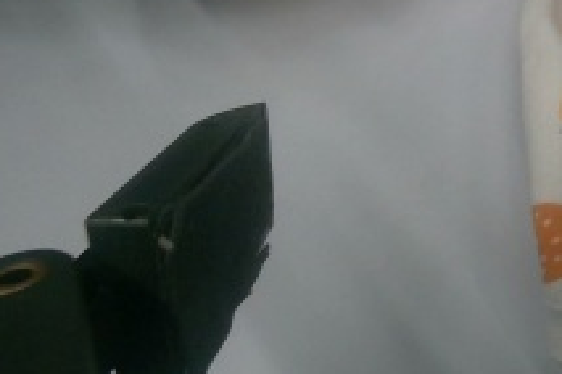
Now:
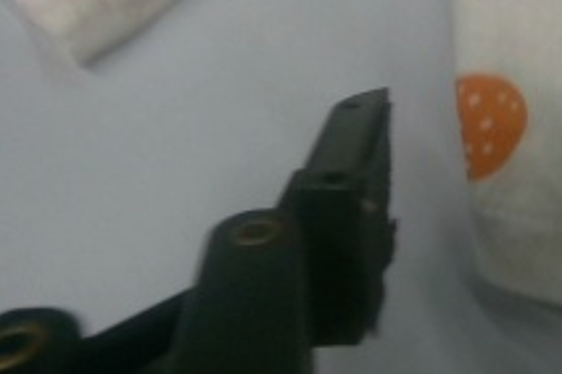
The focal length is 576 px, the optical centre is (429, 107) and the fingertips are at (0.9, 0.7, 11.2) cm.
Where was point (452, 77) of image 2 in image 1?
[529, 205]
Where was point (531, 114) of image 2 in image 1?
out of view
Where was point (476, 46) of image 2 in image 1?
[546, 182]
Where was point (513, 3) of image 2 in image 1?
out of view
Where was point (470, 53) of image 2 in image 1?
[542, 188]
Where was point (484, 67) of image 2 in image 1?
[553, 198]
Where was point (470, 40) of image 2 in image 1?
[542, 178]
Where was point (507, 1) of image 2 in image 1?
out of view
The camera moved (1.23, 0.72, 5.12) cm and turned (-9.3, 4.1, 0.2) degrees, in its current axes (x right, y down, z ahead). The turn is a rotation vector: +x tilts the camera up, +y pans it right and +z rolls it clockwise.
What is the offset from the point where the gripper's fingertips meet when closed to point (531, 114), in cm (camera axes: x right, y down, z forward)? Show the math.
Match in image 1: out of view, so can't triangulate
Depth: about 11.3 cm
Right of the camera = (x - centre x) * depth / focal length = (531 - 429) * 11.3 / 576 = 2.0 cm
Down from the camera = (y - centre y) * depth / focal length = (114 - 107) * 11.3 / 576 = 0.1 cm
Offset = (right, down, depth) - fingertips = (2.0, 0.1, 11.3) - (0.9, 0.7, 11.2) = (1.1, -0.6, 0.1) cm
Between the fingers? yes
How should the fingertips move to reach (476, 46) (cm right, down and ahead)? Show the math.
Match in image 1: (546, 182)
Lens distortion: small
Corrected for the turn = (546, 182) rotated by (9.3, -4.1, -0.2) degrees = (503, 87)
Parallax in y = 87 - 46 = 41 px
Pixels from centre = 87 - 107 = -20 px
Depth = (focal length * move down - pixels from centre * move ahead) / parallax = (576 * 0.72 - (-20) * 5.12) / 41 = (414.72 - (-102.4)) / 41 = 517.12 / 41 = 12.6 cm
Right of the camera = (x - centre x) * depth / focal length = (476 - 429) * 12.6 / 576 = 1.0 cm
Down from the camera = (y - centre y) * depth / focal length = (46 - 107) * 12.6 / 576 = -1.3 cm
Offset = (right, down, depth) - fingertips = (1.0, -1.3, 12.6) - (0.9, 0.7, 11.2) = (0.1, -2.0, 1.4) cm
Between the fingers? no
